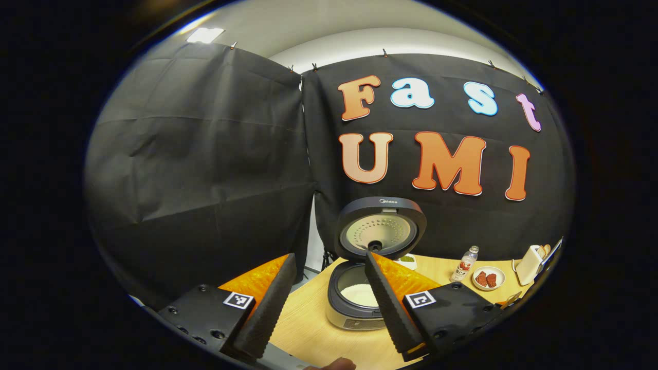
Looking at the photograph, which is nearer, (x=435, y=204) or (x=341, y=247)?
(x=341, y=247)

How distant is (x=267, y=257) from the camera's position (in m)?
0.810

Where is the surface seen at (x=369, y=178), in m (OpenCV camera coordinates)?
(0.235, -0.052, 0.911)

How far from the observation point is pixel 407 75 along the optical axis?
25.44 inches

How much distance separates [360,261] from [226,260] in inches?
23.24

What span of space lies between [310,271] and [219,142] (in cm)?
169.2

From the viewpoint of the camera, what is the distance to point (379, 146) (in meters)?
0.839

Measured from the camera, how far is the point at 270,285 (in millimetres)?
84

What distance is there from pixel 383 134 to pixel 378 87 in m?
0.355

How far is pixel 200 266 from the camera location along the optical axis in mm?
455

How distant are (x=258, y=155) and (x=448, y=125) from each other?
95.4cm

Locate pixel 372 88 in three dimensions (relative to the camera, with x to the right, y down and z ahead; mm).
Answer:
(266, -664, 798)

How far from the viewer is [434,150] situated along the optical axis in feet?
2.110

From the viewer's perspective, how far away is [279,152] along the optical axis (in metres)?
0.908

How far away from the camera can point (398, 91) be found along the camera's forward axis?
70.7cm

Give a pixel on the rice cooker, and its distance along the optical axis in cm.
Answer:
[360, 308], 26.3 cm

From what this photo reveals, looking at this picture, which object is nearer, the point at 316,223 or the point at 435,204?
the point at 435,204

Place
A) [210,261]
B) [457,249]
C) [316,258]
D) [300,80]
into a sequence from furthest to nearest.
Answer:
[316,258]
[300,80]
[457,249]
[210,261]
